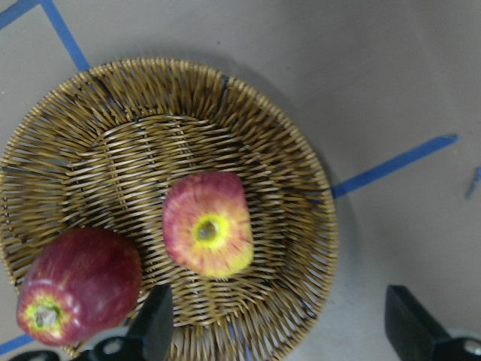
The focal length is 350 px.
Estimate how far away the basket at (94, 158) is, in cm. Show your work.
True span ≈ 24.3 cm
Edge pixels: (15, 133), (332, 277)
Apparent span = √((332 − 15)² + (277 − 133)²) = 348 px
Depth = focal length × true span ÷ apparent span = 350 × 24.3 ÷ 348 = 24.4 cm
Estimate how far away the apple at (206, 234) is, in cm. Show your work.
True span ≈ 6.8 cm
Edge pixels: (198, 173), (213, 277)
Apparent span = √((213 − 198)² + (277 − 173)²) = 105 px
Depth = focal length × true span ÷ apparent span = 350 × 6.8 ÷ 105 = 22.7 cm
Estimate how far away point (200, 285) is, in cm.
29.0
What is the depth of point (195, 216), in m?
0.217
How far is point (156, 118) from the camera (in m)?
0.263
